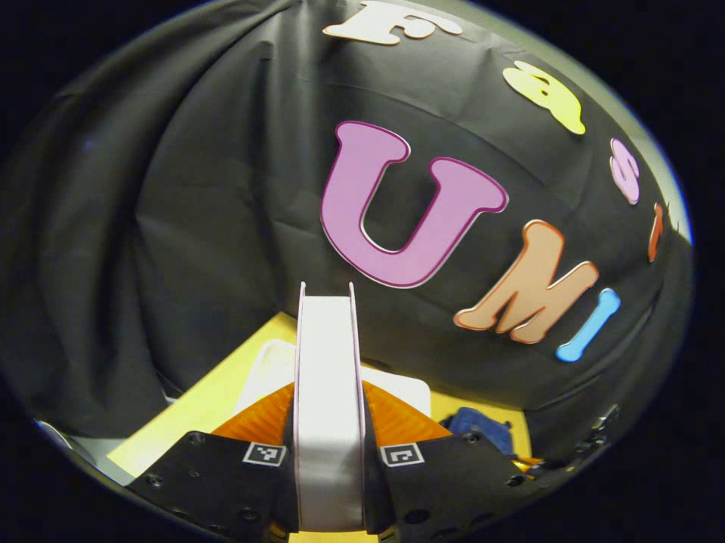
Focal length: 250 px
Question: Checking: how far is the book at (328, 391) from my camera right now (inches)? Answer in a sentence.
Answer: The book at (328, 391) lies at roughly 4.0 in from the camera.

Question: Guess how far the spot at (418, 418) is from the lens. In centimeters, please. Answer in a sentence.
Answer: Relative to the camera, the spot at (418, 418) sits at a depth of 8.9 cm.

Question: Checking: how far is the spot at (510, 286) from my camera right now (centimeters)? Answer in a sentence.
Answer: In camera coordinates, the spot at (510, 286) has a depth of 42.6 cm.

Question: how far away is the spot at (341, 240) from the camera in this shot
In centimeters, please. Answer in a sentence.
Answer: Along the camera's viewing axis, the spot at (341, 240) is 46.7 cm out.

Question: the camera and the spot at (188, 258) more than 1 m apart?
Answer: No

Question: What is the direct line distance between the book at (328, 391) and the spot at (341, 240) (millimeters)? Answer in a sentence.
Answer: The vector from the book at (328, 391) to the spot at (341, 240) has a length of 389 mm.

